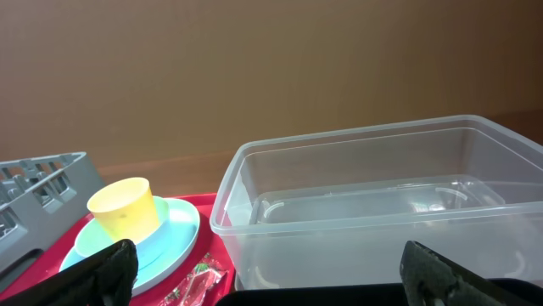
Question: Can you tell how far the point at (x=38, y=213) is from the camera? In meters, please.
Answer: 0.408 m

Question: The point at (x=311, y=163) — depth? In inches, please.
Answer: 16.0 in

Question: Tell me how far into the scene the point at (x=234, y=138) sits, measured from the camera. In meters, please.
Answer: 0.644 m

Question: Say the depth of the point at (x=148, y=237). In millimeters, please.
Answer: 334 mm

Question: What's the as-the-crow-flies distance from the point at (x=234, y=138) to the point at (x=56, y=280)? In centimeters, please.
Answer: 58.4 cm

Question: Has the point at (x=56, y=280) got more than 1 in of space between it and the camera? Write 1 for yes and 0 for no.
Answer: 1

